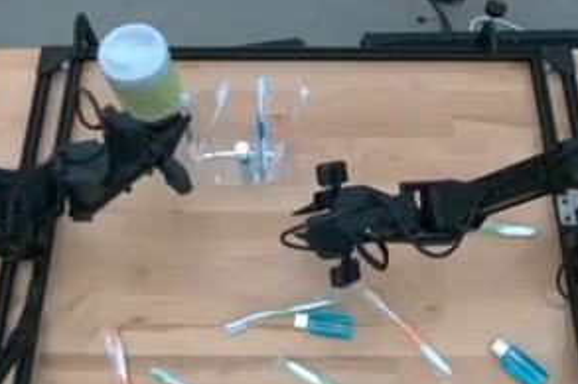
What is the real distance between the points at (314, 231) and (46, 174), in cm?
37.6
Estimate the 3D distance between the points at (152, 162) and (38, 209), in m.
0.166
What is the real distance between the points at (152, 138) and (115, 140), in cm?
8.0
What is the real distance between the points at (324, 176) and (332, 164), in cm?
2.0
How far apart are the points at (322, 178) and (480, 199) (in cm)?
22.1
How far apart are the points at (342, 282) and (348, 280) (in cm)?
1.4
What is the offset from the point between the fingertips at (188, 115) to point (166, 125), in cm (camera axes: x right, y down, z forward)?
-2.9, 1.6, -2.3
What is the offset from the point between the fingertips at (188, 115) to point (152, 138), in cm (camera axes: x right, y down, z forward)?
-5.0, 3.7, -2.2
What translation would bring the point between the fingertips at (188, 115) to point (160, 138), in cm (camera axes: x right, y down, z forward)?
-3.0, 3.7, -6.0
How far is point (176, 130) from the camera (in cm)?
93.4
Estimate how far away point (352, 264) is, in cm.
90.7
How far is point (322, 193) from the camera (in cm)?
89.4
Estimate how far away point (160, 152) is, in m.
0.901
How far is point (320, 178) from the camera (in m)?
0.882
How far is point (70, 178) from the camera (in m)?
0.790
